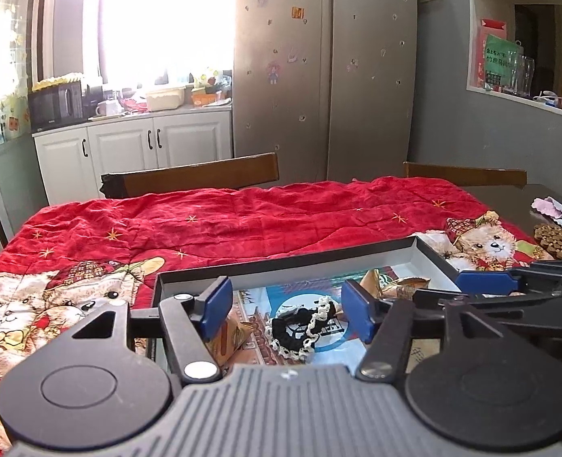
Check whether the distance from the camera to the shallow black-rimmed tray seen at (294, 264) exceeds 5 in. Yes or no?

Yes.

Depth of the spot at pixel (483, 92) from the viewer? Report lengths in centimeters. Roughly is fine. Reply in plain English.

The depth of the spot at pixel (483, 92) is 96 cm.

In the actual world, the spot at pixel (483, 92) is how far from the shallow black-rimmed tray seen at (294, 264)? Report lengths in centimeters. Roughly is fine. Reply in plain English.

The straight-line distance between the spot at pixel (483, 92) and the shallow black-rimmed tray seen at (294, 264) is 120 cm.

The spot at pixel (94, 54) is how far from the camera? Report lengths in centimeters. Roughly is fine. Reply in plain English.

In camera coordinates, the spot at pixel (94, 54) has a depth of 160 cm.

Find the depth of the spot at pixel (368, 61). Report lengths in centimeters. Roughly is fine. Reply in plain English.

The distance from the camera to the spot at pixel (368, 61) is 124 cm.

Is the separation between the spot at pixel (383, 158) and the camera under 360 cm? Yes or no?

Yes.

